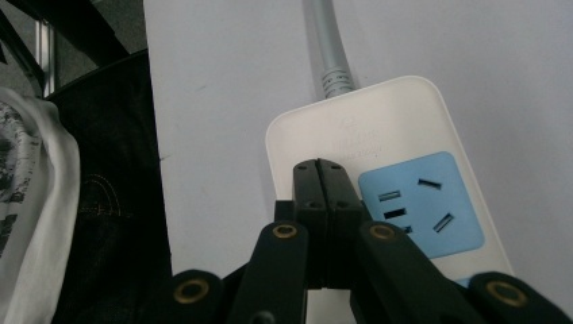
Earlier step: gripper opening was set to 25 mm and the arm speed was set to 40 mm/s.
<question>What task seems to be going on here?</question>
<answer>The gripper seems to be reaching for or working at a power strip, though the exact goal isn't clear.</answer>
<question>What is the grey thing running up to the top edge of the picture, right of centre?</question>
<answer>It is a grey power cable.</answer>
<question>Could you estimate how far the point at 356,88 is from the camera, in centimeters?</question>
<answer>15 centimetres or so.</answer>
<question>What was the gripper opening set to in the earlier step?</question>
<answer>25 mm</answer>
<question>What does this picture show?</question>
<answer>A black gripper is held over a white power strip with blue socket areas, lying on a pale tabletop, with a person's dark clothing visible at the left.</answer>
